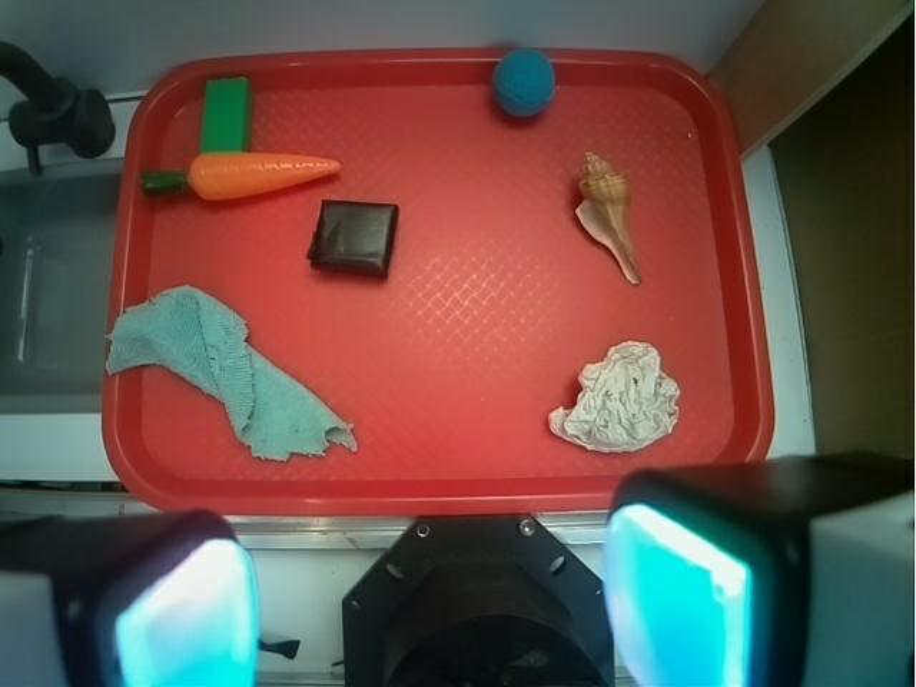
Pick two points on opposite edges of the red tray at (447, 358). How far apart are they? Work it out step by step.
True span ≈ 41.4 cm
Opposite edges: (112, 287), (756, 277)
Span in pixels = √((756 - 112)² + (287 - 277)²) = 644 px
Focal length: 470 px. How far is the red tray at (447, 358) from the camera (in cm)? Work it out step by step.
Distance = focal length × true span / span in pixels = 470 × 41.4 / 644 = 30.2 cm
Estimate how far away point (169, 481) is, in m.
0.287
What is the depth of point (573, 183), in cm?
31.6
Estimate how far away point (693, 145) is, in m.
0.320
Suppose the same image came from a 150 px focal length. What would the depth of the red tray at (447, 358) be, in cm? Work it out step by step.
Distance = focal length × true span / span in pixels = 150 × 41.4 / 644 = 9.6 cm
